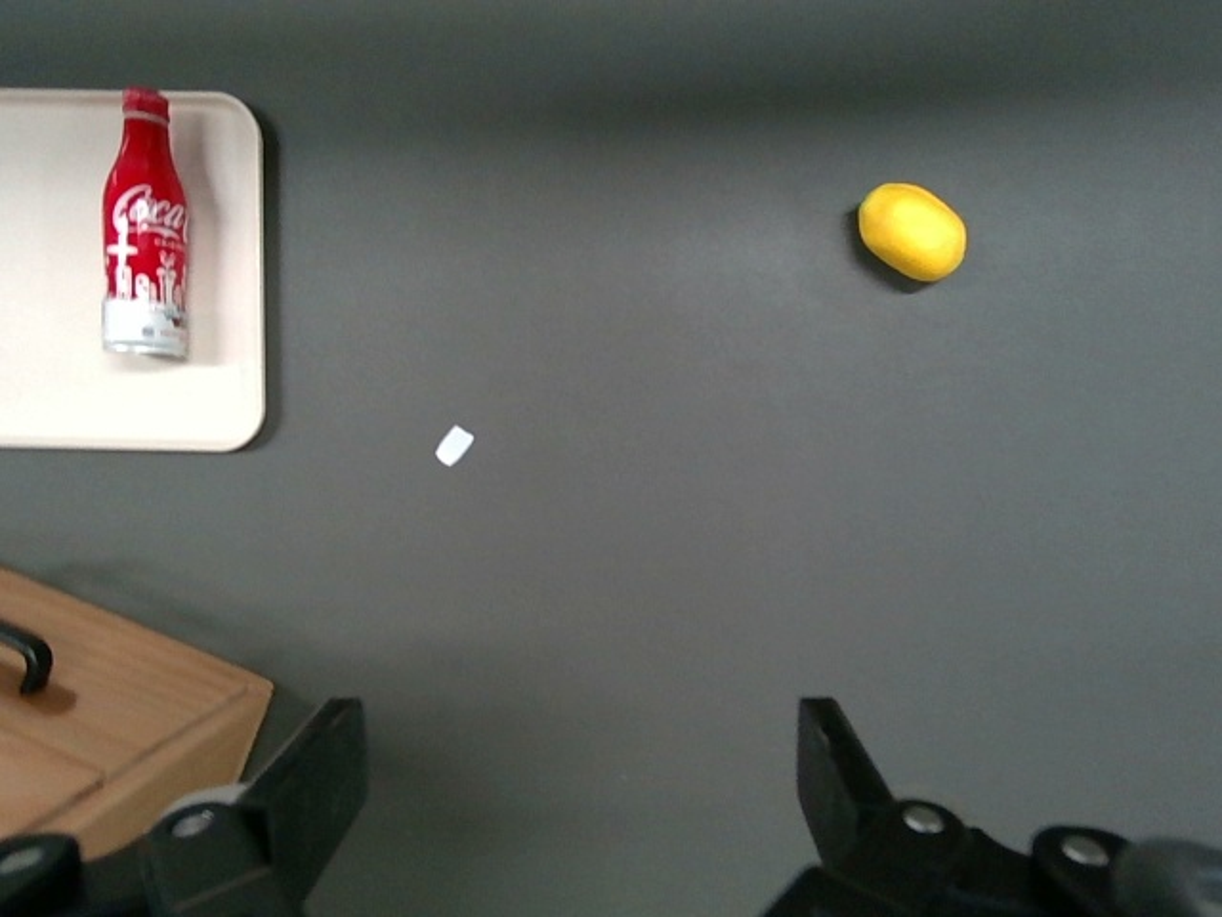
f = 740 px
What size is the bottle located at x=142, y=195 along its longest edge? (in mm) 186
What's the depth of the tray located at x=69, y=396 in this frame? (in mm) 567
